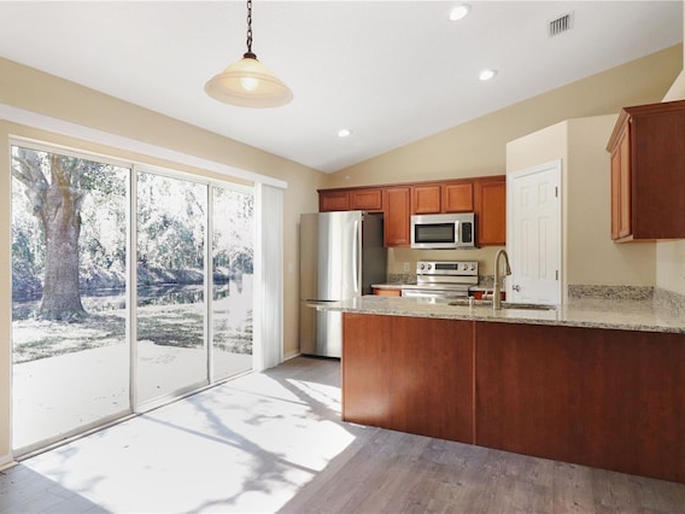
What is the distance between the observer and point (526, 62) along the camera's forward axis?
3957 millimetres

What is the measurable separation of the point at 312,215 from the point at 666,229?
12.6 ft

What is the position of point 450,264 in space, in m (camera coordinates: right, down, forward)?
(1.38, 0.10, 5.34)

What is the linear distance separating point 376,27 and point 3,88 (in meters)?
2.41

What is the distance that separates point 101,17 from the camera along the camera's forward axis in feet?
7.95

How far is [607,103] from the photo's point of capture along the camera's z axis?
447 centimetres

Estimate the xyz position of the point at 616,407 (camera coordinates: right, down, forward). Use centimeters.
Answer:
(162, 89, 244)

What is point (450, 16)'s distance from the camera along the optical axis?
2965 mm

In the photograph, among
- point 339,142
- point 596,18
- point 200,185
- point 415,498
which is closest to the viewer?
point 415,498

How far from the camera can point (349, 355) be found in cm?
325

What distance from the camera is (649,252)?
355 cm

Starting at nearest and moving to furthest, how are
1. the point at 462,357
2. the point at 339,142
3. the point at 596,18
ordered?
1. the point at 462,357
2. the point at 596,18
3. the point at 339,142

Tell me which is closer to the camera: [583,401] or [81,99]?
[583,401]

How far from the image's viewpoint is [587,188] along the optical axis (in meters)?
3.73

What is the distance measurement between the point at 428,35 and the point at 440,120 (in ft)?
6.64

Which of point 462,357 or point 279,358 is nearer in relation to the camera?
point 462,357

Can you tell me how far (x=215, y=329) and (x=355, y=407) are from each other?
6.26 ft

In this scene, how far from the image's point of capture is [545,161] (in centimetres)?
408

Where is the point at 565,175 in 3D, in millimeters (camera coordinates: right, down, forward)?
(2051, -750, 3822)

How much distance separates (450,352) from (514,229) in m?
2.22

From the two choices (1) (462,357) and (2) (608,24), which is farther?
(2) (608,24)

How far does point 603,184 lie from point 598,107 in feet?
4.52

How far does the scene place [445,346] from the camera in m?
2.89
